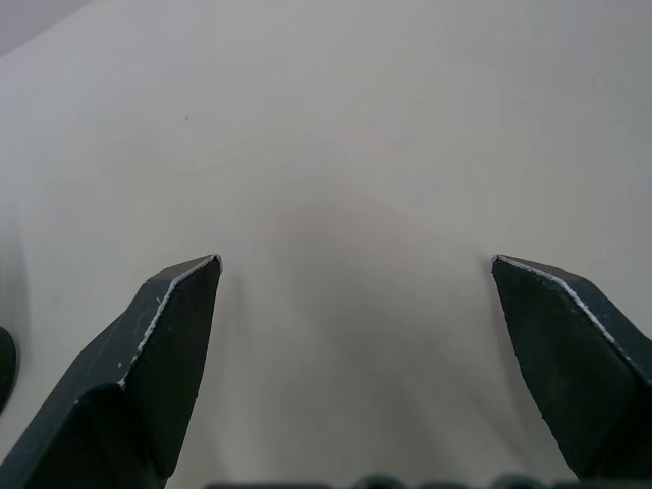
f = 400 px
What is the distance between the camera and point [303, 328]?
11.1 cm.
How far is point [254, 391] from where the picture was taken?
10.3 cm.
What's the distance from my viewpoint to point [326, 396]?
9.9 cm.
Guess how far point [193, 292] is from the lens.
8.1 cm.
